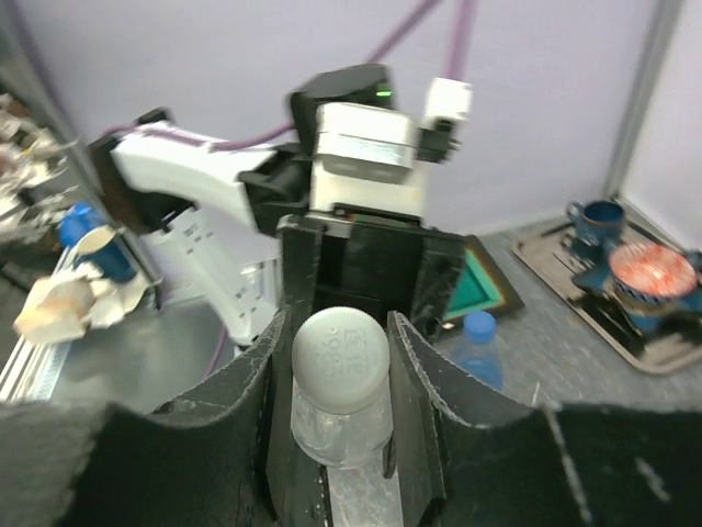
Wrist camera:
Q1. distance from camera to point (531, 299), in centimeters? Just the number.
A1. 75.3

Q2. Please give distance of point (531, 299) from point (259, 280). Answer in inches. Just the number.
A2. 20.8

